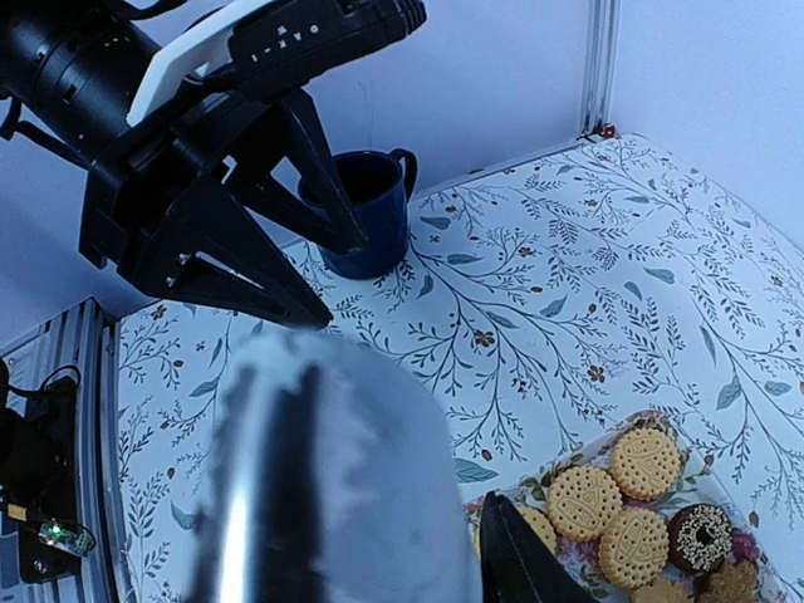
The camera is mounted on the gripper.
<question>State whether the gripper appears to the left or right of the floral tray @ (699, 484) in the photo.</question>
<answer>left</answer>
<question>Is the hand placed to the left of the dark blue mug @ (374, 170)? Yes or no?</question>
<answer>no</answer>
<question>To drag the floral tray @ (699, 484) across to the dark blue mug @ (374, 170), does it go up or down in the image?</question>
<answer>up</answer>
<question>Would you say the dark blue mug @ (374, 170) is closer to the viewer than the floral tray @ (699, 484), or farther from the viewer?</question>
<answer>farther</answer>
